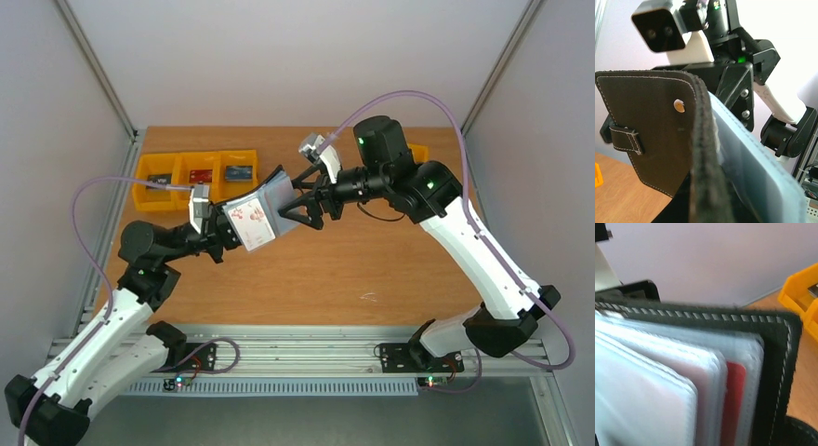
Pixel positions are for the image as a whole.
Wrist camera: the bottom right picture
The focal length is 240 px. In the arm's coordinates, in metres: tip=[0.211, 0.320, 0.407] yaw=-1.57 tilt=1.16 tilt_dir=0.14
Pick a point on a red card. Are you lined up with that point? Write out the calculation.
Red card: at (734, 417)
Spot straight below the gripper: (709, 445)
Gap right in the picture ≈ 0.016 m
Gap up in the picture ≈ -0.002 m
Picture right, in the arm's axes = (cos(yaw), sin(yaw)) = (cos(-1.57), sin(-1.57)) = (0.001, -1.000)
Picture up, in the arm's axes = (-sin(yaw), cos(yaw)) = (1.000, 0.001)
Move = gap right * picture right + gap up * picture up = 0.016 * (0.001, -1.000) + (-0.002) * (1.000, 0.001) = (-0.002, -0.016) m
New position = tip + move = (0.211, 0.320) + (-0.002, -0.016) = (0.209, 0.304) m
Length of the move = sqrt((-0.002)^2 + (-0.016)^2) = 0.016 m
Lined up (within 0.02 m)? 0.016 < 0.02, so yes
